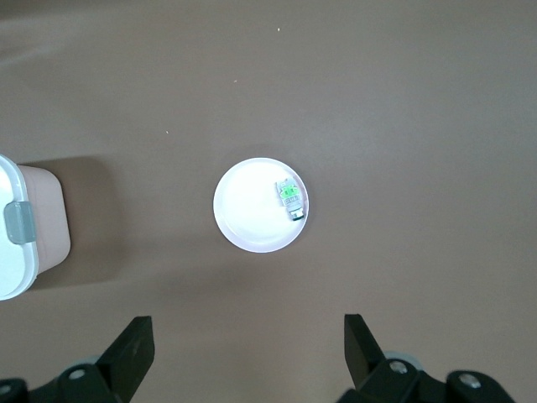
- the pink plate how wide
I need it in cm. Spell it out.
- Eighteen centimetres.
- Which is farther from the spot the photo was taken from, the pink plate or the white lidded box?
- The pink plate.
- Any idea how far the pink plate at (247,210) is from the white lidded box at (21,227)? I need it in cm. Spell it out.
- Thirty-seven centimetres.
